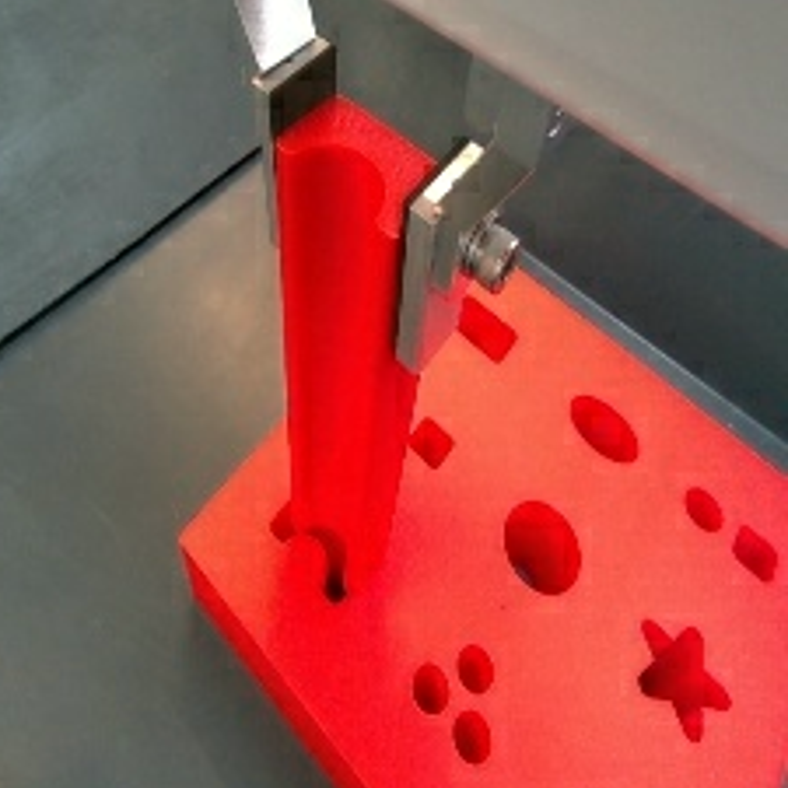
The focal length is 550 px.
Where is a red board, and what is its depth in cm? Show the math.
Location: (572, 618)
Endpoints: (331, 773), (756, 459)
Size in pixels = sqrt((756 - 331)^2 + (773 - 459)^2) = 528 px
Real size ≈ 24.0 cm
Distance from the camera = focal length * real size / size in pixels = 550 * 24.0 / 528 = 25.0 cm
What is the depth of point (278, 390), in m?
0.335
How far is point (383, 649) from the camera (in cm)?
22.0
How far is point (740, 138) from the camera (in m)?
0.063
